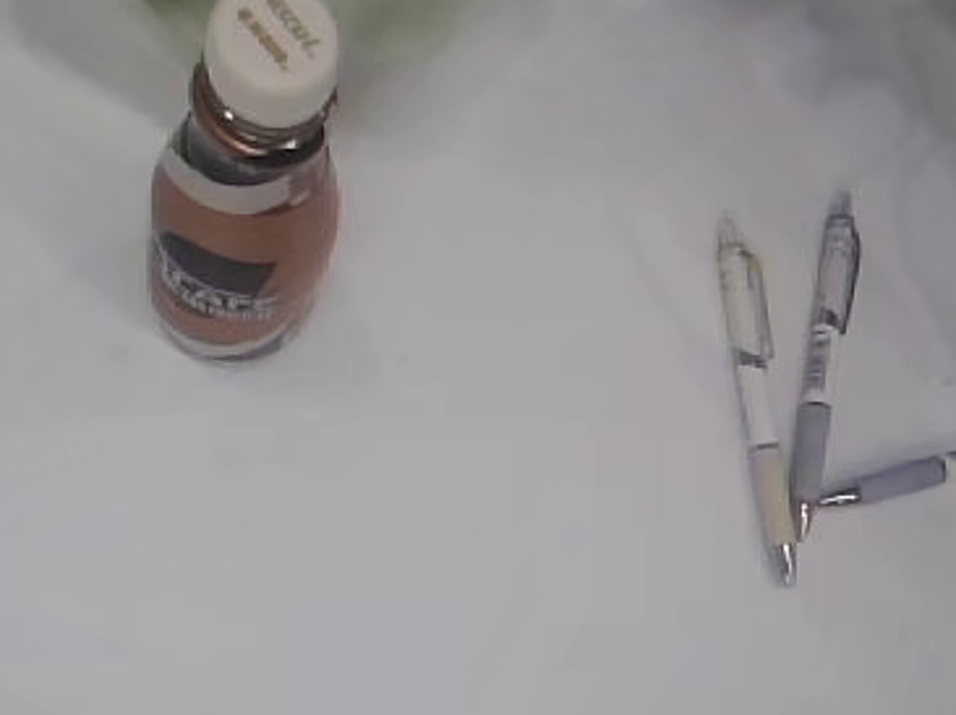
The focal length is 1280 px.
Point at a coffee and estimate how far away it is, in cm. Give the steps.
Pixel: (244, 199)
Endpoints: (155, 170), (333, 170)
Span in pixels = 333 - 155 = 178 px
Physical span ≈ 5.2 cm
Distance = focal length · physical span / span in pixels = 1280 · 5.2 / 178 = 37.4 cm
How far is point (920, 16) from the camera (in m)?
0.566
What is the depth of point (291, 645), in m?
0.445
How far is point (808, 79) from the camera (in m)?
0.546
